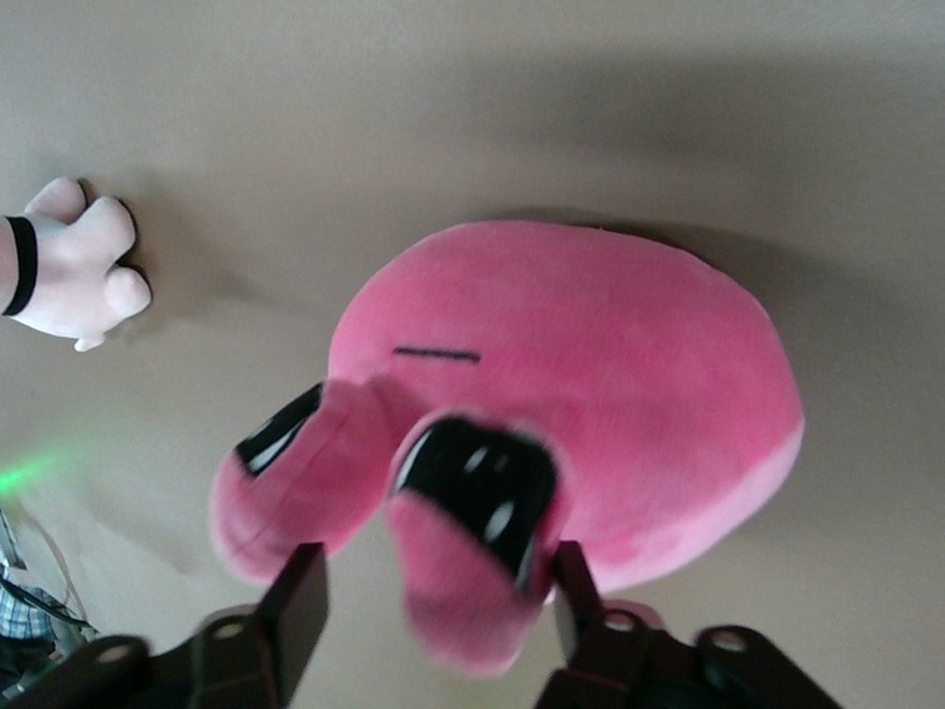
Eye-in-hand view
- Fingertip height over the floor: 16 cm
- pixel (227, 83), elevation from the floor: 0 cm
